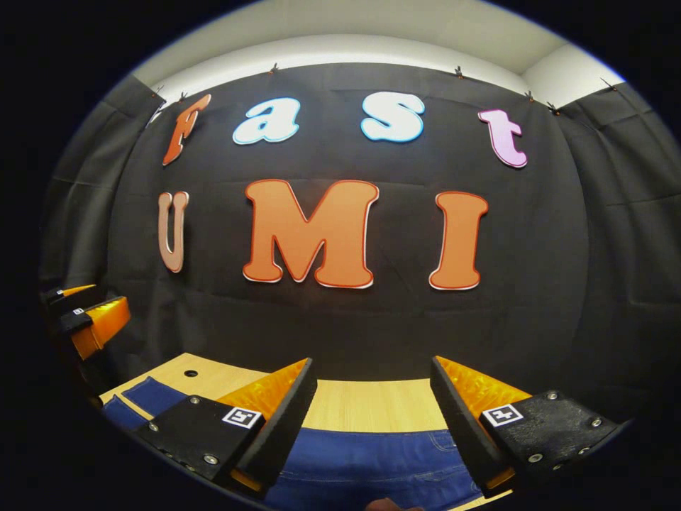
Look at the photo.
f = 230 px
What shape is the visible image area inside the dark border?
It is roughly circular, cut off at the top and bottom.
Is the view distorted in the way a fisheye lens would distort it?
Yes, strongly curved
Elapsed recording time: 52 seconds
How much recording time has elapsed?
52 seconds
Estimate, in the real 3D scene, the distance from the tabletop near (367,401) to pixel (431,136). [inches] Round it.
38 inches
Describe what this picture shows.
A wide-angle view past two black and orange gripper fingers shows blue denim on a light wooden table, with colourful letters spelling "Fast UMI" on a black curtain behind.
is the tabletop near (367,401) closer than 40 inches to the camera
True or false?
true
